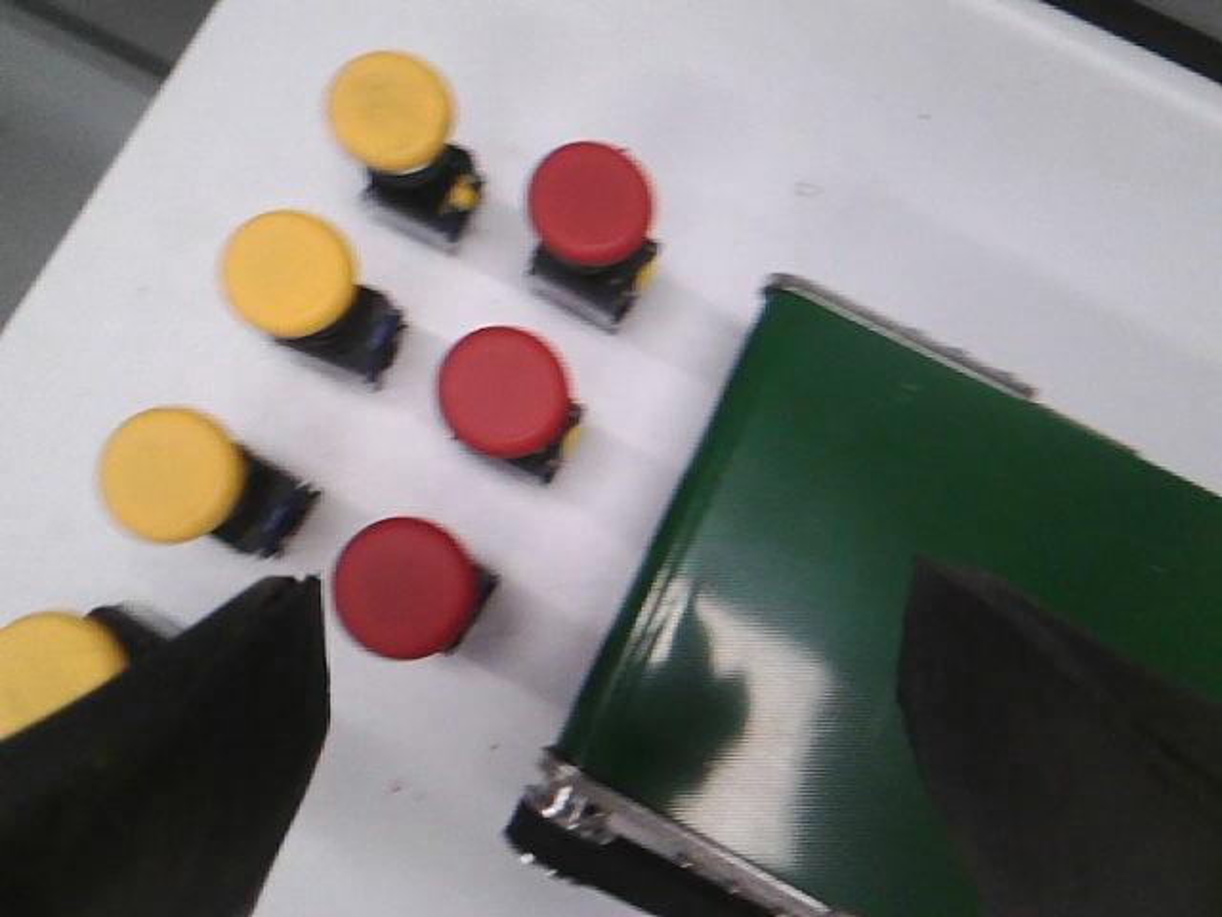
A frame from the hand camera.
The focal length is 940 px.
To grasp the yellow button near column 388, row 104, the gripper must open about 36 mm.
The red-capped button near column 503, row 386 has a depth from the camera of 262 mm.
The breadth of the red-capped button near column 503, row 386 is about 36 mm.
